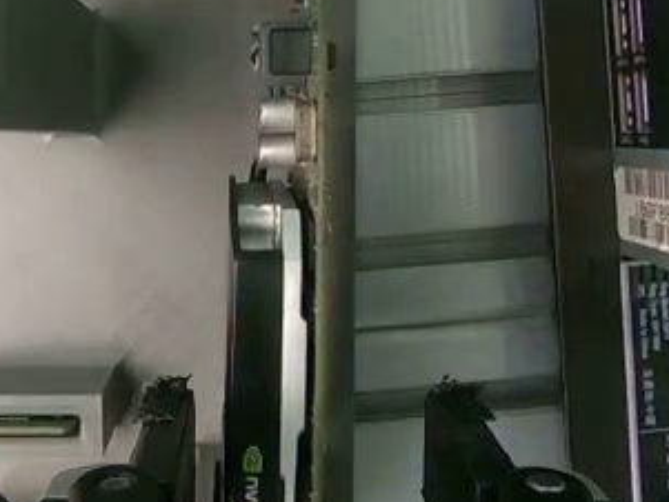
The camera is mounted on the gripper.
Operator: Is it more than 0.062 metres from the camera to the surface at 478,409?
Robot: yes
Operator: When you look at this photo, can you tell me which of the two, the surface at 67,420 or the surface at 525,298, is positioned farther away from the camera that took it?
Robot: the surface at 525,298
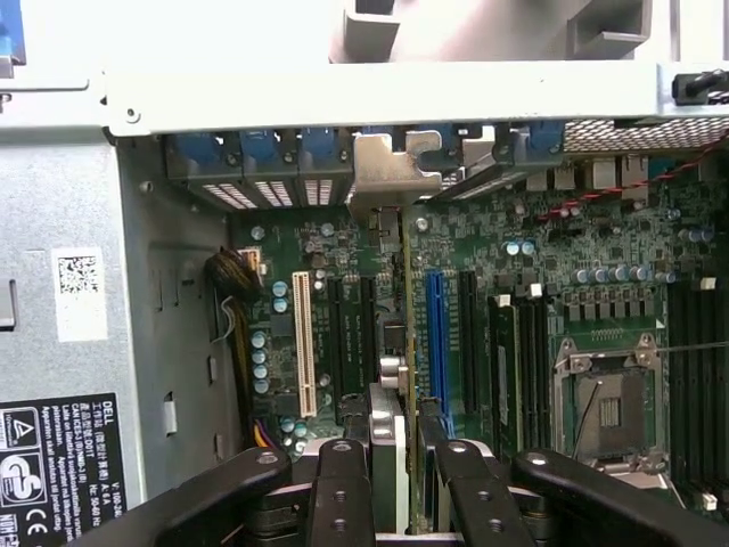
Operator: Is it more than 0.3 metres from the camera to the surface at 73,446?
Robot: no
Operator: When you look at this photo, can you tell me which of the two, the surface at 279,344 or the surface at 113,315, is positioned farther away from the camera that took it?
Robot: the surface at 279,344
